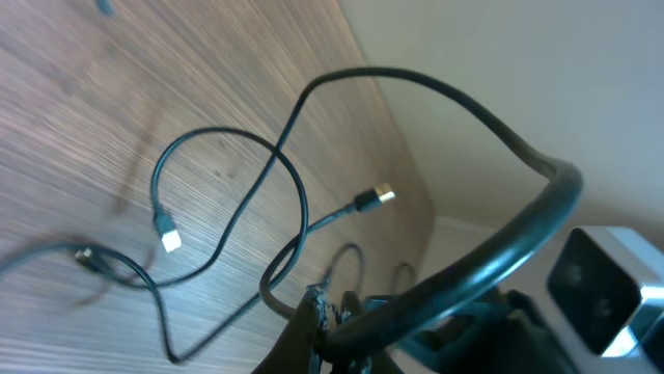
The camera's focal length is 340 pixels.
The spot at pixel [106, 284] lies at roughly 11.3 inches from the camera.
Out of the spot at pixel [346, 90] and the spot at pixel [264, 77], the one further from the camera is the spot at pixel [346, 90].
The range from the camera to the spot at pixel [114, 296] is 11.6 inches.
In camera coordinates, the spot at pixel [196, 168] has a depth of 13.6 inches.
Seen from the camera, the spot at pixel [184, 268] lies at a depth of 13.7 inches.
Judging by eye, the spot at pixel [436, 195] is 37.9 inches from the camera.
Between the spot at pixel [436, 195] and the spot at pixel [184, 268], the distance is 30.1 inches.
distance from the spot at pixel [346, 90] to the spot at pixel [264, 77] is roughly 7.1 inches
